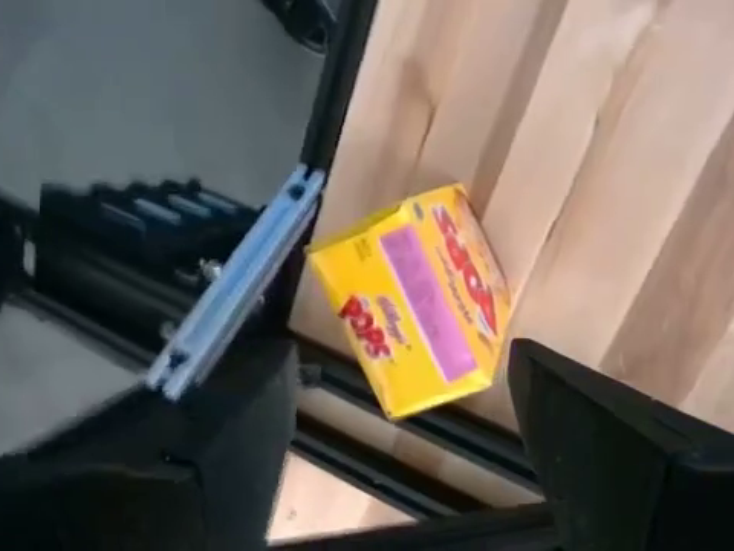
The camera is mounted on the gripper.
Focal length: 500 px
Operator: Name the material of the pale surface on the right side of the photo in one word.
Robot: Wood
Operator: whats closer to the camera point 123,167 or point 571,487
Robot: point 571,487
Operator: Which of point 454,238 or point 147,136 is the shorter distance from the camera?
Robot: point 454,238
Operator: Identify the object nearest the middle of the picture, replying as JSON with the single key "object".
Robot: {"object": "yellow cereal box"}
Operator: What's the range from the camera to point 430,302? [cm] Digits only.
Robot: 16.9
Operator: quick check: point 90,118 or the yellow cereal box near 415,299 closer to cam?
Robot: yellow cereal box near 415,299
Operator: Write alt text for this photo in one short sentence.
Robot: A small yellow Kellogg's Pops box sits on a wooden surface near dark gripper fingers and metal rails.
